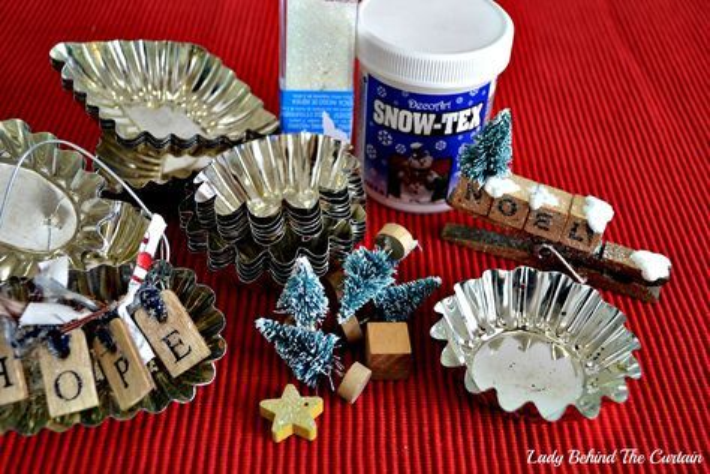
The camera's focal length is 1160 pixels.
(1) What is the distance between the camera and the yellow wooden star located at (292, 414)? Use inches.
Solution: 14.1 inches
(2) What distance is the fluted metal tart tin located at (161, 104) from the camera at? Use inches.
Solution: 18.1 inches
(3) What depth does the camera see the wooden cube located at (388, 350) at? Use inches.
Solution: 14.5 inches
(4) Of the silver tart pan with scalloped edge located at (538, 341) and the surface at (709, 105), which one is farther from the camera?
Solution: The surface at (709, 105)
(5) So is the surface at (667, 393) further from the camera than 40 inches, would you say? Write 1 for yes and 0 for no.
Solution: 0
